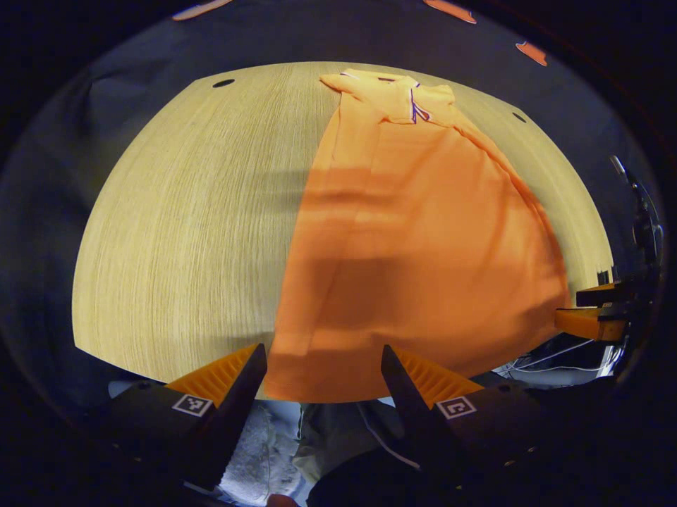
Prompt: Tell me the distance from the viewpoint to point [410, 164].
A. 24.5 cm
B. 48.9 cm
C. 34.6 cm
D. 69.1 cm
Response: A

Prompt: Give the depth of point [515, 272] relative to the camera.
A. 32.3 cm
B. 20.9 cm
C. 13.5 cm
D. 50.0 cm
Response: B

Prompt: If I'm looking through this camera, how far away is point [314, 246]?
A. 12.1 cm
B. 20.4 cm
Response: B

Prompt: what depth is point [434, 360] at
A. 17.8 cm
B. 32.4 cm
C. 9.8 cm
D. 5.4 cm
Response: A

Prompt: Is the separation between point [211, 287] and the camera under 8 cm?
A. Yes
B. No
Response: B

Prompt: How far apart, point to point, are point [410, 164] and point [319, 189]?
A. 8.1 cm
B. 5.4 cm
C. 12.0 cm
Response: C

